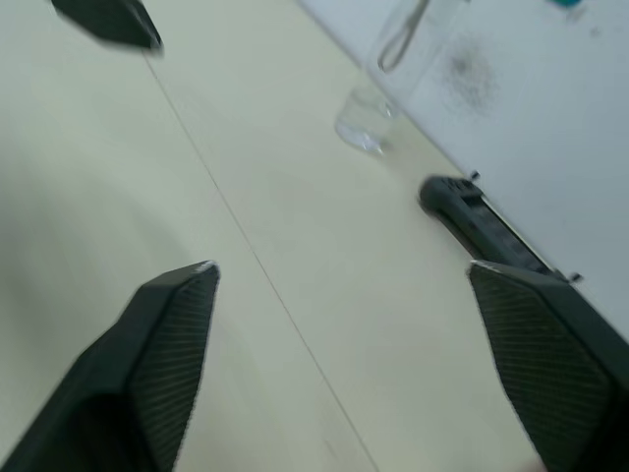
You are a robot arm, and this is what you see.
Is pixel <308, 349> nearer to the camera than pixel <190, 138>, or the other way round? Pixel <308, 349>
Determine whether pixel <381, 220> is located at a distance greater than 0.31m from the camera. Yep
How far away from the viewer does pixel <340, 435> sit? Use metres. 0.251m
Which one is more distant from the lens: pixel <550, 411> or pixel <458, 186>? Pixel <458, 186>
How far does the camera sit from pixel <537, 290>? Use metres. 0.072m
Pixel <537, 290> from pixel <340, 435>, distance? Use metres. 0.217m
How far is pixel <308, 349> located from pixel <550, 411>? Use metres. 0.222m
